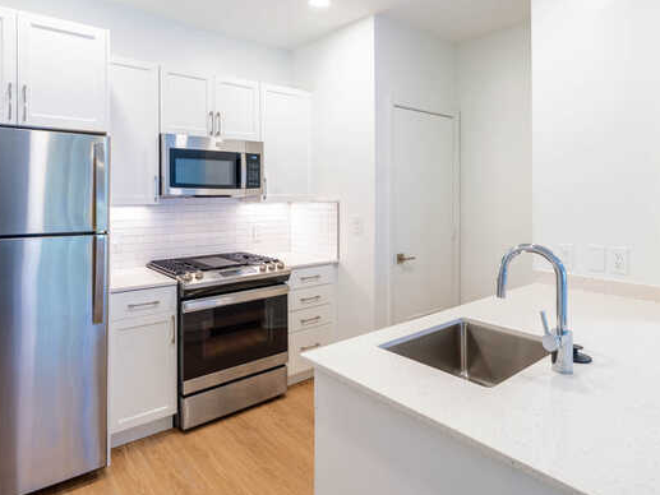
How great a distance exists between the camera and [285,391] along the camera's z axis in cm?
300

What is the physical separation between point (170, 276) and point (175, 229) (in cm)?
65

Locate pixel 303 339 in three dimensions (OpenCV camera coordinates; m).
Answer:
(-0.20, 0.69, 3.15)

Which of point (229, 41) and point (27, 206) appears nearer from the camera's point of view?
point (27, 206)

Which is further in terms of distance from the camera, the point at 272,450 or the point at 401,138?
the point at 401,138

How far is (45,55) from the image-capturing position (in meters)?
1.95

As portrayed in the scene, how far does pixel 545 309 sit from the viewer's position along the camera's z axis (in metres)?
1.82

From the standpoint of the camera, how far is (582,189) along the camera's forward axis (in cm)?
215

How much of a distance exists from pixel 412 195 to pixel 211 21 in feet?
6.52

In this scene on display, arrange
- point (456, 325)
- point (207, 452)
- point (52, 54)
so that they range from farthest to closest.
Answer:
point (207, 452), point (52, 54), point (456, 325)

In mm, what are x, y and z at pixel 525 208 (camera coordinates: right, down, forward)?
(1477, -296, 3242)

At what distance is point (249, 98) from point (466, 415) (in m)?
2.72

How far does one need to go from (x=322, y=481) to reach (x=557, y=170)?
74.8 inches

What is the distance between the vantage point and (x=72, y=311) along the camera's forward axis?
197cm

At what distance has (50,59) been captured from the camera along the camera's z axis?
196 centimetres

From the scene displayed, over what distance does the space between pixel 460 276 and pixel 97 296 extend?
112 inches

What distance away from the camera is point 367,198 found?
3094mm

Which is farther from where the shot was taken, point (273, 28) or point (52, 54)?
point (273, 28)

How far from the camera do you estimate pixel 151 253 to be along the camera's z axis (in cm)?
297

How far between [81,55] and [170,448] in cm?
215

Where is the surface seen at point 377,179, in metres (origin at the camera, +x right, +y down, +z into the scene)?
(0.34, -0.49, 3.05)

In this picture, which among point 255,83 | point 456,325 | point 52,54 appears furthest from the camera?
point 255,83

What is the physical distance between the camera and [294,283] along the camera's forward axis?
306 cm
